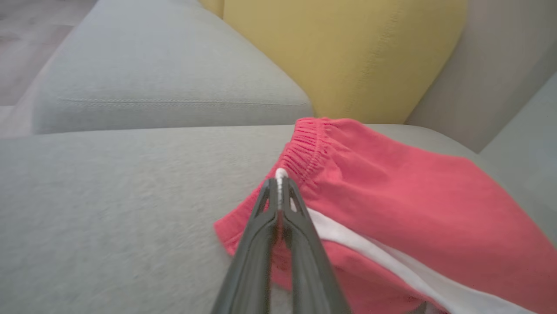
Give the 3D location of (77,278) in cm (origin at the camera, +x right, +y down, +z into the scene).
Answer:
(-11.2, 6.3, 11.3)

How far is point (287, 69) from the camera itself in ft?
2.293

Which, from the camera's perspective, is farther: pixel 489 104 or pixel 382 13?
pixel 489 104

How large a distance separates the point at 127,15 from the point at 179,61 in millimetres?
398

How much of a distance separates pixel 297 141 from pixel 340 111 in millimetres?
470

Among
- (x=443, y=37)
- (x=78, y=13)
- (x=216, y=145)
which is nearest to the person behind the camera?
(x=216, y=145)

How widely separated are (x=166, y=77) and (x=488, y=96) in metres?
0.754

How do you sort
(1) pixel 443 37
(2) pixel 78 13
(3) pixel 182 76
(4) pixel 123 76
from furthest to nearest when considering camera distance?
(2) pixel 78 13
(1) pixel 443 37
(3) pixel 182 76
(4) pixel 123 76

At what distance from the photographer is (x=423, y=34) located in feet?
1.488

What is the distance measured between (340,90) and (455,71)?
340 millimetres

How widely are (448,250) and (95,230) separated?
220 mm

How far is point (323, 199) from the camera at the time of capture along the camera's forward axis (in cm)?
12.3

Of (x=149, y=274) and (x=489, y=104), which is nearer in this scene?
(x=149, y=274)

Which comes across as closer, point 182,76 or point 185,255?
point 185,255

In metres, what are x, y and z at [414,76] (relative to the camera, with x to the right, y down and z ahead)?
(0.347, -0.227, 0.535)

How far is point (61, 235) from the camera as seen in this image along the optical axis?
0.416 feet

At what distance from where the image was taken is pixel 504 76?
1.592 ft

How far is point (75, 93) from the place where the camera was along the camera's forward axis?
31.5 cm

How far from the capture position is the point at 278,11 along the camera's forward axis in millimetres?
717

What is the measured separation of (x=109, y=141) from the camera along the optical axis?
20.9 cm

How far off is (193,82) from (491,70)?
27.81 inches

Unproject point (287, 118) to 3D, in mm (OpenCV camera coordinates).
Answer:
(21, -111, 503)

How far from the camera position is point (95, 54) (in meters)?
0.384
